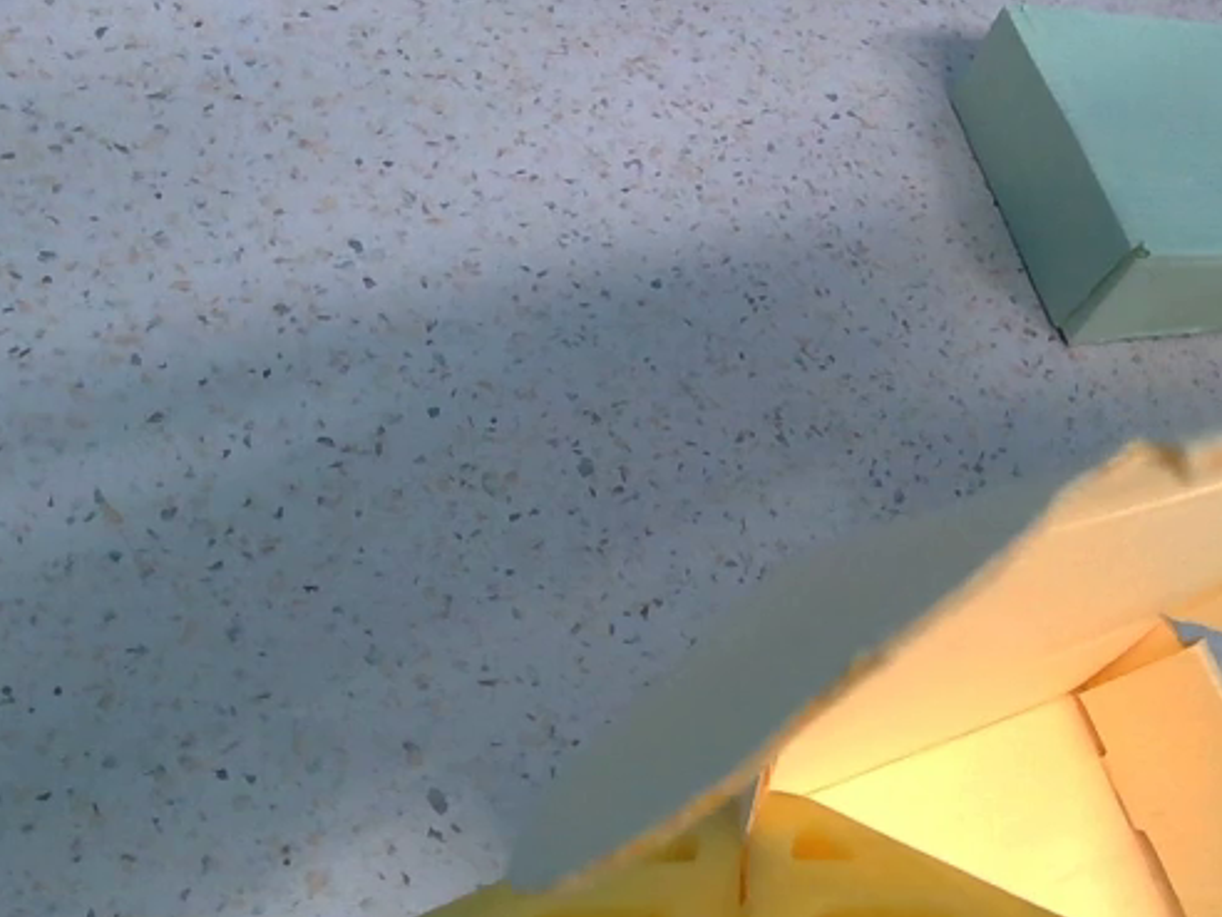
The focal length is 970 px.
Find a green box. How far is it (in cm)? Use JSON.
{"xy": [1203, 165], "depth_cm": 30.6}
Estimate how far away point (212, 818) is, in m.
0.185
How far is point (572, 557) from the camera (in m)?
0.230
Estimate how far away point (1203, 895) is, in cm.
22.0
